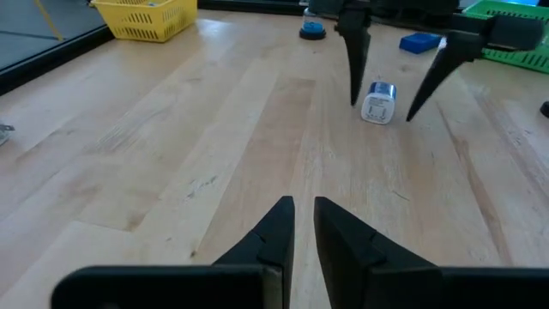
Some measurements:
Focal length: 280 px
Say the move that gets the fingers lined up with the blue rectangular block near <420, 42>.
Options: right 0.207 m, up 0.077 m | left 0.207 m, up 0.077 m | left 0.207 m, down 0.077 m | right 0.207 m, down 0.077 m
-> right 0.207 m, up 0.077 m
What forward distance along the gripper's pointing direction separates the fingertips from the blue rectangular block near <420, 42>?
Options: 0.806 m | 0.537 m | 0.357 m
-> 0.357 m
